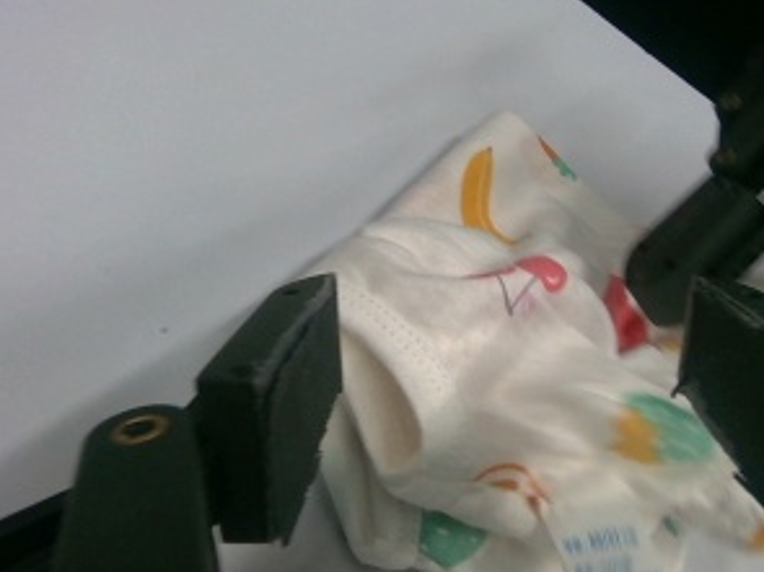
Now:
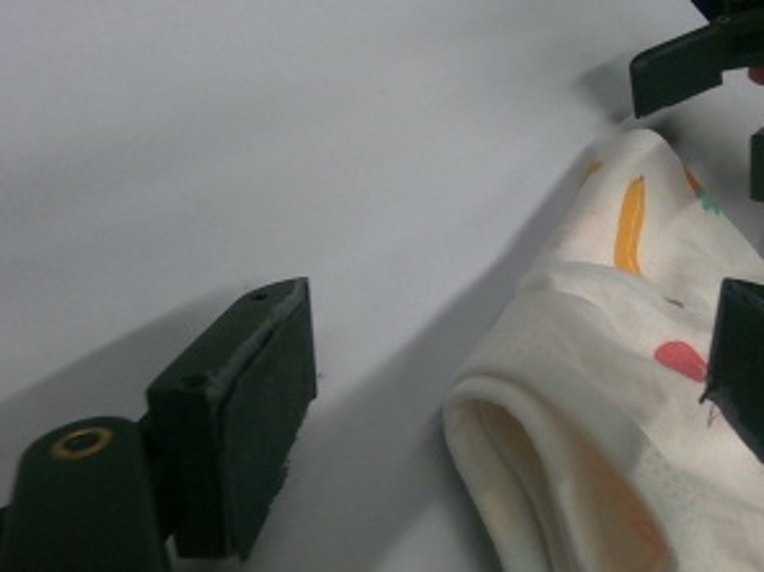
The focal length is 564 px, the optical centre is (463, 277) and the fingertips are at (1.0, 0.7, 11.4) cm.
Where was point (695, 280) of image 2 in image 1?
[551, 234]
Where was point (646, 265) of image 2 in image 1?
[500, 222]
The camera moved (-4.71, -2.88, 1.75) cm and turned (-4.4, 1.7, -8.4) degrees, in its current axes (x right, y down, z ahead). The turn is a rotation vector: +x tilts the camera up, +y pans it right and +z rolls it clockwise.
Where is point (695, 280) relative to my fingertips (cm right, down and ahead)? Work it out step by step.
Same point in image 1: (551, 234)
Lens distortion: small
Corrected for the turn = (551, 234) rotated by (4.4, -1.7, 8.4) degrees = (543, 203)
Shift in x = 543 - 695 = -152 px
Pixels from centre = 543 - 463 = 80 px
Depth = (focal length * move right - pixels from centre * move ahead) / shift = (564 * (-4.71) - 80 * 1.75) / (-152) = (-2656.44 - 140) / (-152) = -2796.44 / (-152) = 18.4 cm
Right of the camera = (x - centre x) * depth / focal length = (695 - 463) * 18.4 / 564 = 7.6 cm
Down from the camera = (y - centre y) * depth / focal length = (280 - 277) * 18.4 / 564 = 0.1 cm
From the fingertips = (right, down, depth) - fingertips = (7.6, 0.1, 18.4) - (1.0, 0.7, 11.4) = (6.6, -0.6, 7.0) cm
Between the fingers? no
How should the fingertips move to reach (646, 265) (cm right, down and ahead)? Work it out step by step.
Same point in image 1: (500, 222)
Lens distortion: small
Corrected for the turn = (500, 222) rotated by (4.4, -1.7, 8.4) degrees = (494, 183)
Shift in x = 494 - 646 = -152 px
Pixels from centre = 494 - 463 = 31 px
Depth = (focal length * move right - pixels from centre * move ahead) / shift = (564 * (-4.71) - 31 * 1.75) / (-152) = (-2656.44 - 54.25) / (-152) = -2710.69 / (-152) = 17.8 cm
Right of the camera = (x - centre x) * depth / focal length = (646 - 463) * 17.8 / 564 = 5.8 cm
Down from the camera = (y - centre y) * depth / focal length = (265 - 277) * 17.8 / 564 = -0.4 cm
From the fingertips = (right, down, depth) - fingertips = (5.8, -0.4, 17.8) - (1.0, 0.7, 11.4) = (4.8, -1.1, 6.4) cm
Between the fingers? no
